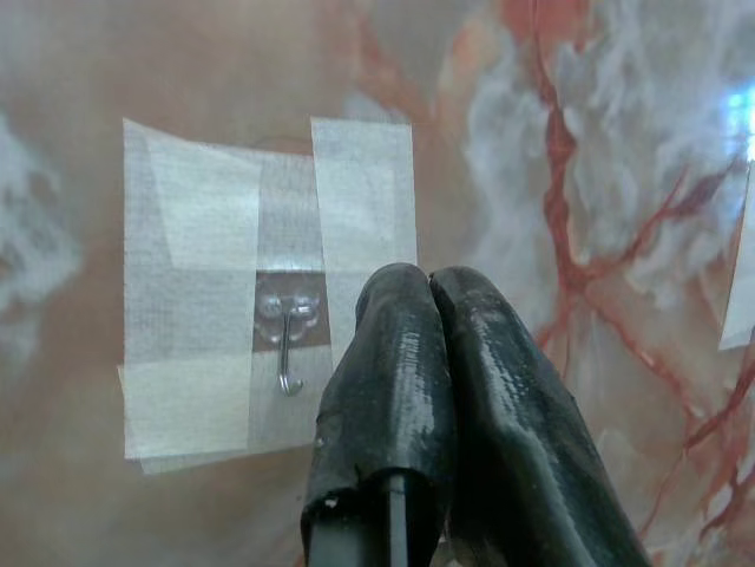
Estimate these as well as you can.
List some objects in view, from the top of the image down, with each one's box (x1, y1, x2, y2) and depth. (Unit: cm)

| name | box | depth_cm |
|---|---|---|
| white masking tape | [311, 119, 416, 367] | 15.1 |
| white masking tape | [146, 136, 261, 272] | 13.0 |
| white masking tape | [257, 152, 324, 272] | 14.1 |
| white masking tape | [718, 163, 755, 350] | 26.7 |
| clear adhesive hook | [255, 291, 320, 397] | 14.6 |
| white masking tape | [125, 346, 331, 475] | 14.8 |
| white masking tape | [122, 353, 251, 458] | 13.6 |

